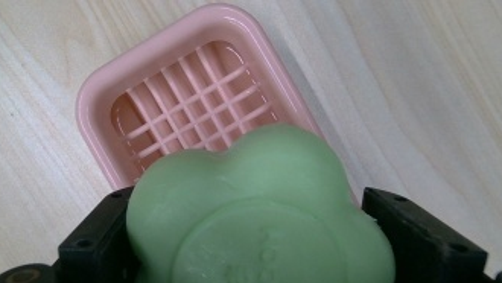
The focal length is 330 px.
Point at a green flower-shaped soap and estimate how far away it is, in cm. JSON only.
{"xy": [266, 273], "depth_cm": 6.6}
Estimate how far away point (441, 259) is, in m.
0.065
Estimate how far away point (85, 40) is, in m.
0.164
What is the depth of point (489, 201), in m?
0.164
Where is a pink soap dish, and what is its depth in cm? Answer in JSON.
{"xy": [200, 87], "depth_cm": 14.8}
